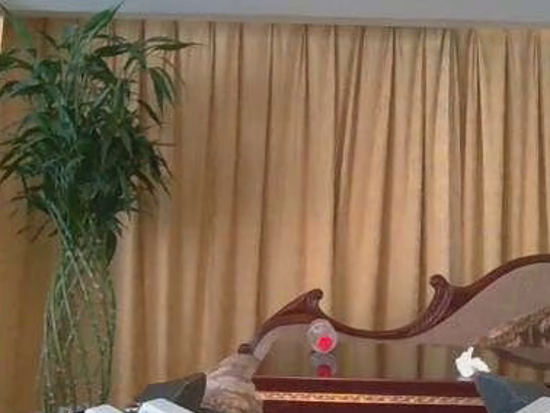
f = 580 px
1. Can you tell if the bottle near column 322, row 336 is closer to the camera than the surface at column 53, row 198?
Yes.
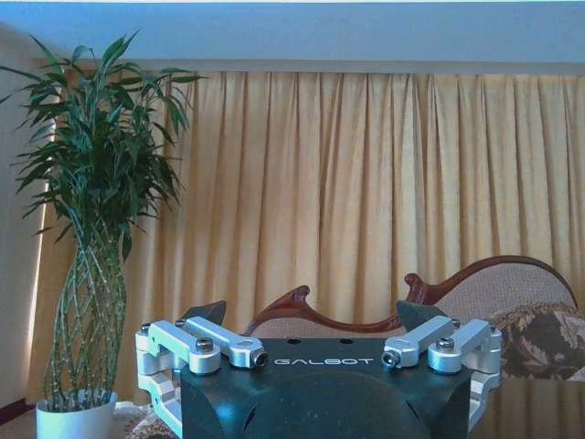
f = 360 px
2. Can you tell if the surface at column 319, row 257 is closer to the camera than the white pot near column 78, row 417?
No.
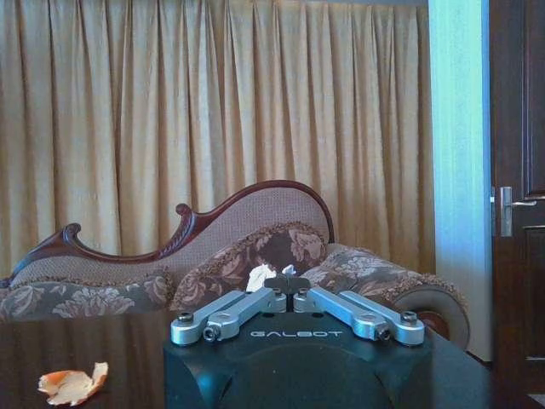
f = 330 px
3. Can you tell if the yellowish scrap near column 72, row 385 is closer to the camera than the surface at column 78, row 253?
Yes.
